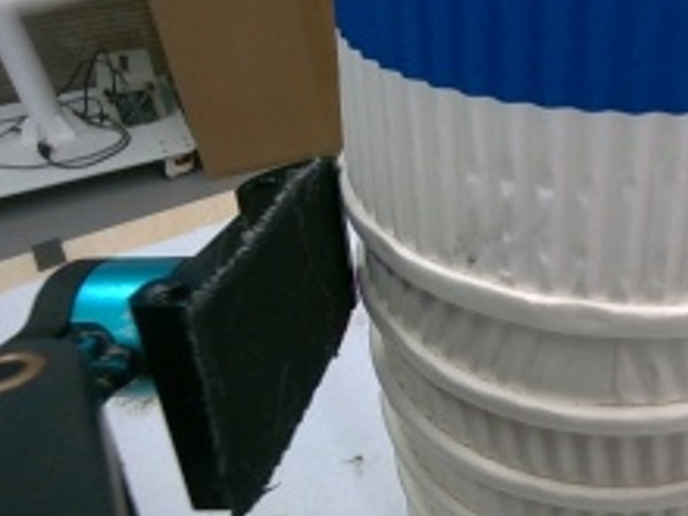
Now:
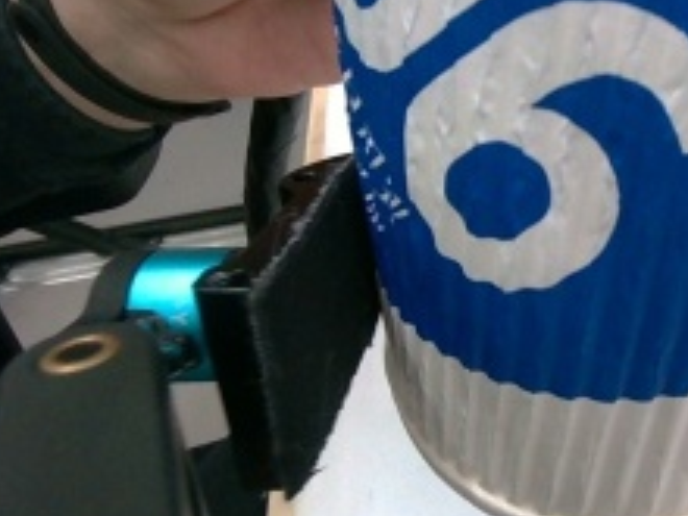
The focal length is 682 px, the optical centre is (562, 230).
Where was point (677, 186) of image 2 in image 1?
moved
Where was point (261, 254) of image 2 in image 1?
on the gripper
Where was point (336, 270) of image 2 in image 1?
on the gripper
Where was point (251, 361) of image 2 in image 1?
on the gripper
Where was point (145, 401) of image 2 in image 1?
on the gripper
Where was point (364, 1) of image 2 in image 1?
moved
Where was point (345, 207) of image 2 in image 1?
on the gripper
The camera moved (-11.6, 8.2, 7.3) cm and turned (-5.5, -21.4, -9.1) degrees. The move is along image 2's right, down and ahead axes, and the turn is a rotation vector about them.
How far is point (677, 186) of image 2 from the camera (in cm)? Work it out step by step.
Match in image 1: it moved, so can't triangulate
Estimated depth ≈ 7.0 cm
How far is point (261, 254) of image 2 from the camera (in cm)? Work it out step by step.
Match in image 1: it moves with the camera, so can't triangulate
Estimated depth ≈ 7.7 cm
